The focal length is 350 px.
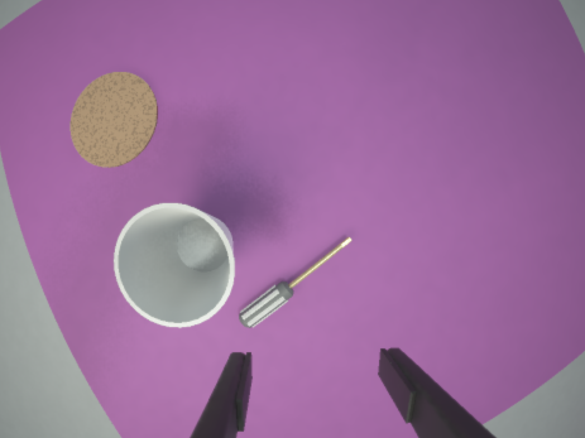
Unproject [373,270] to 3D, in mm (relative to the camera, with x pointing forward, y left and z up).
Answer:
(335, -80, -51)

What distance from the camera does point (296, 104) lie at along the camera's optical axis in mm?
321

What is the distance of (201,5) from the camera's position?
0.308 m

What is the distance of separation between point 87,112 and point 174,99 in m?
0.096

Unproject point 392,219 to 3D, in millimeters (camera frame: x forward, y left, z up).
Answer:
(333, -98, 0)

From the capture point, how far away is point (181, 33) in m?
0.308

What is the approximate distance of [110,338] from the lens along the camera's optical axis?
0.320 m

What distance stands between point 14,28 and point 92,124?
0.205 m

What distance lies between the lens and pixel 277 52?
0.317m

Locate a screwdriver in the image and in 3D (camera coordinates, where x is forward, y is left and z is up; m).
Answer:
(279, 293), at (0.311, 0.011, -0.068)

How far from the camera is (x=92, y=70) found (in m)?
0.303

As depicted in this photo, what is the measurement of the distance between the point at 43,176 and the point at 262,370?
0.313 meters

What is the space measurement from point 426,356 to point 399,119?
0.256 meters

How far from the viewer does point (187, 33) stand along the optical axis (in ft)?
1.013

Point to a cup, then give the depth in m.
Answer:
[174,264], 0.299 m

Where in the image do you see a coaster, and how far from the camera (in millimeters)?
(114, 119), 305 millimeters

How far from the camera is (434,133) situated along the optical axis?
0.332m
